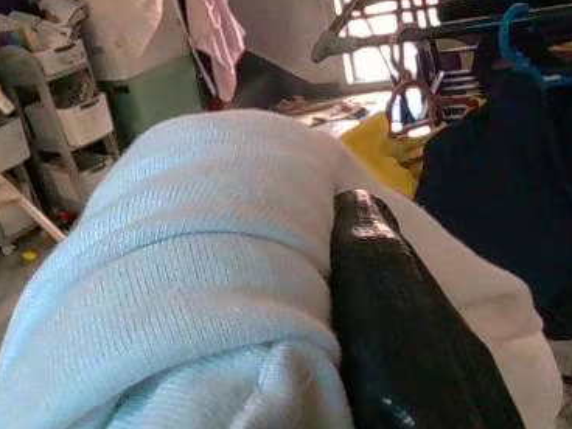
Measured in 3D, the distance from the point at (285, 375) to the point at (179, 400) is 1 centimeter.
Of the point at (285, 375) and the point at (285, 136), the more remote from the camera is the point at (285, 136).
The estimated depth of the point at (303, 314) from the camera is 6 centimeters.
